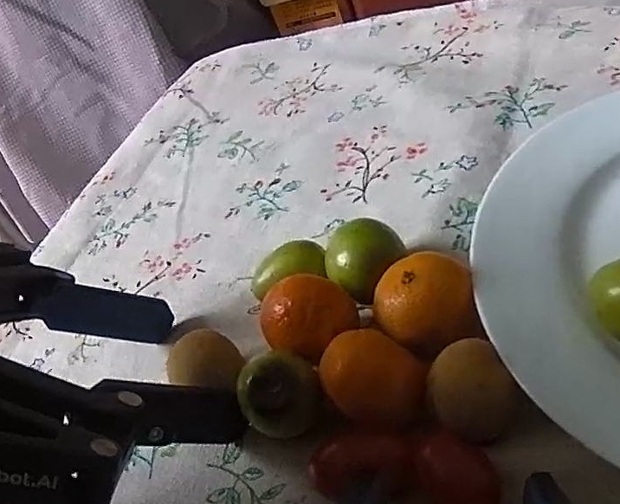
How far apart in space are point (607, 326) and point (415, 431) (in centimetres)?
6.3

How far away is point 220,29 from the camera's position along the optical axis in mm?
614

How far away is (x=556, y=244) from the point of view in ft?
0.68

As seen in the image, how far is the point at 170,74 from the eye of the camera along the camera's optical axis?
0.59 m

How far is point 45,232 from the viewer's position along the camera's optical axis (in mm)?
801

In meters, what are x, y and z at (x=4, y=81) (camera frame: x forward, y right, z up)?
(0.617, -0.330, 0.185)

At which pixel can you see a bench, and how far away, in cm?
(374,117), 33.7 cm

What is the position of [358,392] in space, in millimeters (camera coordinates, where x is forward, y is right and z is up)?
(178, 13, -39)

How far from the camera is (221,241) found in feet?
0.99

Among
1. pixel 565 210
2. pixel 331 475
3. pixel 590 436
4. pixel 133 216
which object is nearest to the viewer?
pixel 590 436

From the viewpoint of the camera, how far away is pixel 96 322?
0.807ft

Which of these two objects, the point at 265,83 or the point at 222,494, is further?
the point at 265,83

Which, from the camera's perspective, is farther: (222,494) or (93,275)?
(93,275)

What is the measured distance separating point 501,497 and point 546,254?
8.4 cm

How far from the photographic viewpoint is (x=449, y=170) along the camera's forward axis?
10.79 inches

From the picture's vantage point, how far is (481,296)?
19.1cm

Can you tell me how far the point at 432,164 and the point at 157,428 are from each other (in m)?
0.17

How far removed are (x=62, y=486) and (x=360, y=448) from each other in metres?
0.08
